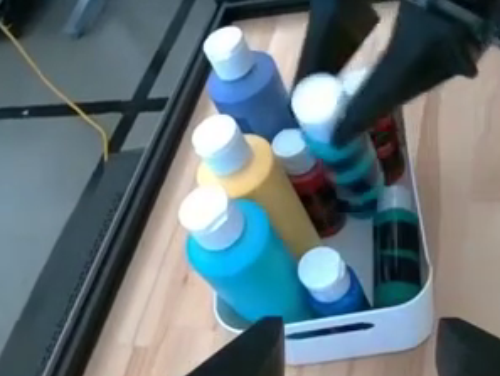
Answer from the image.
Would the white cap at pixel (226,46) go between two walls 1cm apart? Nope
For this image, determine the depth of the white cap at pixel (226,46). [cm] 34.6cm
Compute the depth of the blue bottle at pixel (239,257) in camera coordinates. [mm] 286mm
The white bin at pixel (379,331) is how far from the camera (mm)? 340mm
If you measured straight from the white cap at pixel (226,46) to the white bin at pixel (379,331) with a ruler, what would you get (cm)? 20.4cm
